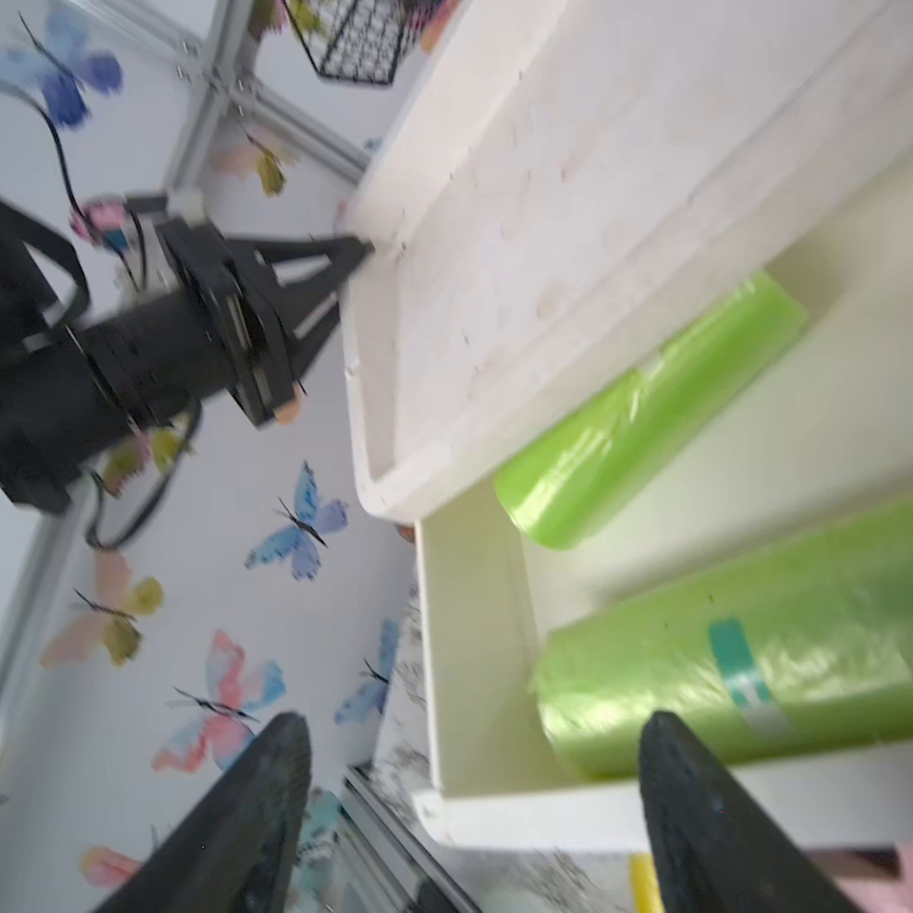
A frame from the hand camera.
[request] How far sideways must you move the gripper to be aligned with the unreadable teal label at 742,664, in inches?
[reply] 2.9 in to the right
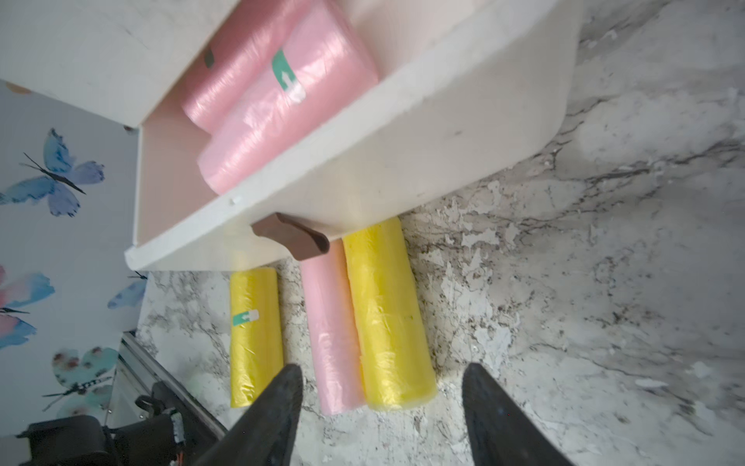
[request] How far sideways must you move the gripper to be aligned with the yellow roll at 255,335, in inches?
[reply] 4.9 in to the left
